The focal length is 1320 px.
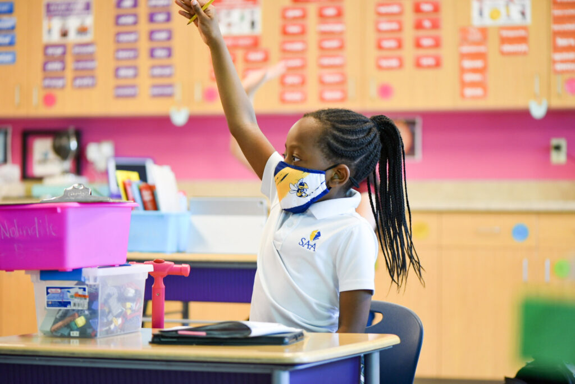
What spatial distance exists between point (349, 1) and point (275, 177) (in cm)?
519

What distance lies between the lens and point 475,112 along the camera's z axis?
8070 millimetres

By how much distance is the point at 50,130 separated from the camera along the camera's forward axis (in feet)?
29.7

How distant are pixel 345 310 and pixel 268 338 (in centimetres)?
49

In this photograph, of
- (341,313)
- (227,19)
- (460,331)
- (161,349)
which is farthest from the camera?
(227,19)

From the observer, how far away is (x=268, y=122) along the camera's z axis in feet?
28.1

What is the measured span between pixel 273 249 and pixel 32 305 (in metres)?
4.87

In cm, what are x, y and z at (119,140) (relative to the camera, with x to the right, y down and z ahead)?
(-114, -35, 894)

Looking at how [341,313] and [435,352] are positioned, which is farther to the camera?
[435,352]

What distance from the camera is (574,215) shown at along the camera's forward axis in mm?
6676

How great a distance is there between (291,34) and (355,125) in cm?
525

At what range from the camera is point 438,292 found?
686 cm

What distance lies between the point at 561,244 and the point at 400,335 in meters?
3.95

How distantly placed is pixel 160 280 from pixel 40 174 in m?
6.78

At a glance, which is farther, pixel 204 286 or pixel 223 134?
pixel 223 134

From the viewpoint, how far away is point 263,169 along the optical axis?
2902mm

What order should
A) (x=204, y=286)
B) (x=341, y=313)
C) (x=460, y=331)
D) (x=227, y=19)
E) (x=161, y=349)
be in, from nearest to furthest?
(x=161, y=349) → (x=341, y=313) → (x=204, y=286) → (x=460, y=331) → (x=227, y=19)

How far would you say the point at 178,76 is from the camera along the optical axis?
26.8ft

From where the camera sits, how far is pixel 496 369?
22.0ft

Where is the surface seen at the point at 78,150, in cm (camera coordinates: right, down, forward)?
(-141, -28, 894)

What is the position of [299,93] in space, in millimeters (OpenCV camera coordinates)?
(69, -591, 7914)

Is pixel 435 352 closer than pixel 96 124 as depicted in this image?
Yes

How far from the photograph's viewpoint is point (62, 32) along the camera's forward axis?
28.1 ft
